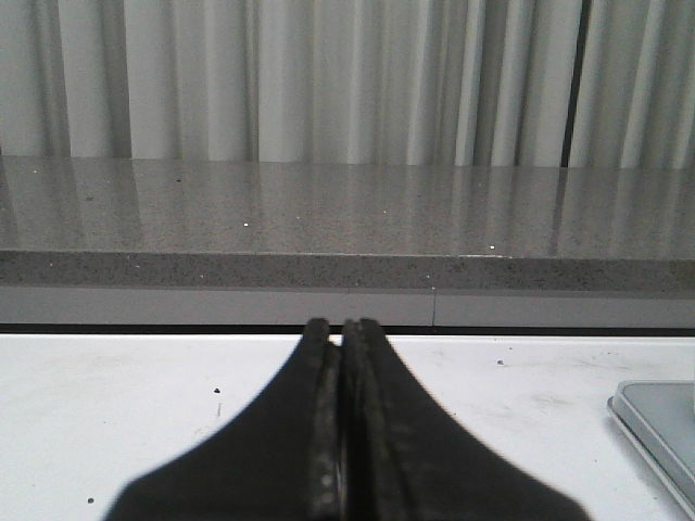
Question: From where this photo was taken, how far away is the spot at pixel (x=177, y=328)?
Answer: 23.7 inches

Question: What distance is the spot at pixel (x=28, y=420) from the camera at?
Answer: 17.4 inches

Question: From the camera's point of view, is the spot at pixel (x=656, y=157) or the spot at pixel (x=602, y=413) farther away?
Answer: the spot at pixel (x=656, y=157)

Question: From where this photo was taken, how far away is the spot at pixel (x=280, y=32)?
Answer: 42.7 inches

Question: Is it the spot at pixel (x=3, y=52) or the spot at pixel (x=472, y=251) that's closer to the camera?
Answer: the spot at pixel (x=472, y=251)

Question: Q: distance between the spot at pixel (x=177, y=328) and the spot at pixel (x=28, y=420)?
Answer: 7.1 inches

